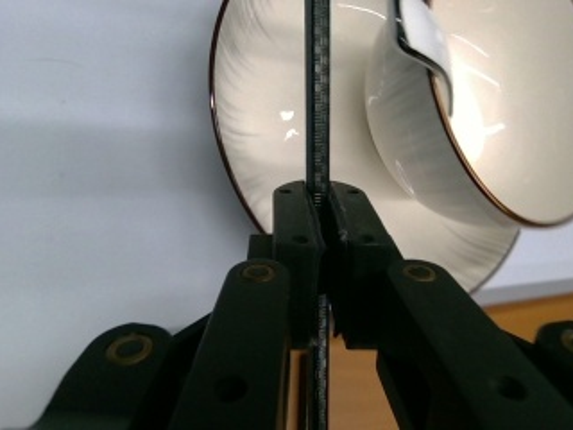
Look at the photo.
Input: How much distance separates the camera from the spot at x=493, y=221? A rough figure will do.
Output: about 14 cm
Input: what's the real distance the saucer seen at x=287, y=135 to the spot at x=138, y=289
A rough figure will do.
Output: about 9 cm
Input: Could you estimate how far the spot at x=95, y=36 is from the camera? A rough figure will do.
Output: about 15 cm
